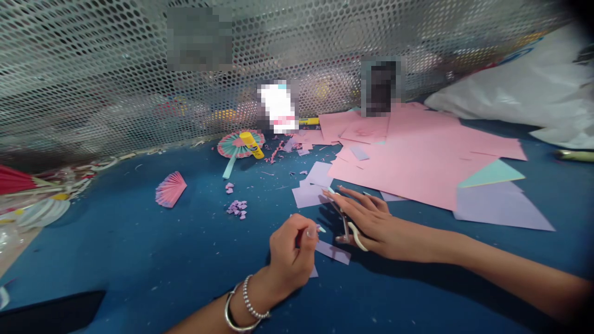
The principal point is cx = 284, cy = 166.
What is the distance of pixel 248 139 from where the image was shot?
30.8 cm

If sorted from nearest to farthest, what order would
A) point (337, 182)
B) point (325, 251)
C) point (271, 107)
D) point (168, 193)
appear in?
point (325, 251), point (337, 182), point (168, 193), point (271, 107)

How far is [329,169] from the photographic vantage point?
1.071 feet

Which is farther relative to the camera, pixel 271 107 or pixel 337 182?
pixel 271 107

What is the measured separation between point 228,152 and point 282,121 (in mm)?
193

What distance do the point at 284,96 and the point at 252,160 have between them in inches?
10.32

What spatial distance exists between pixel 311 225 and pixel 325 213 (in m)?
0.11

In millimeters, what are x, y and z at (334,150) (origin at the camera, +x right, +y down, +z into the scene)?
(123, -54, 359)

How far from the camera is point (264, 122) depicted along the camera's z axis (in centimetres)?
39.8

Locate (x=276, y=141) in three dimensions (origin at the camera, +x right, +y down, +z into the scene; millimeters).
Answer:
(-24, -98, 416)

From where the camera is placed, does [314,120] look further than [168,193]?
Yes

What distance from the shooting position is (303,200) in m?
0.29

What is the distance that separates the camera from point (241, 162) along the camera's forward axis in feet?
1.27

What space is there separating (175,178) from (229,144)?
181 mm

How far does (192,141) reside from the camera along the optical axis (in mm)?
484

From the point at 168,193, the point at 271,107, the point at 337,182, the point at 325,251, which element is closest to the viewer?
the point at 325,251

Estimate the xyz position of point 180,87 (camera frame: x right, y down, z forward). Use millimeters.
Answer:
(-743, -748, 1037)

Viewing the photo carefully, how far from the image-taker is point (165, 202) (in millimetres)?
330

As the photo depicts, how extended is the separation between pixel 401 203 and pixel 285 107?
0.41m

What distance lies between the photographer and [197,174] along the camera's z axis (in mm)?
386

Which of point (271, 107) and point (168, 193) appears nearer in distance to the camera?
point (168, 193)

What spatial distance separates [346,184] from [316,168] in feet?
0.26

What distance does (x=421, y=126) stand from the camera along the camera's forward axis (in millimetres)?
356
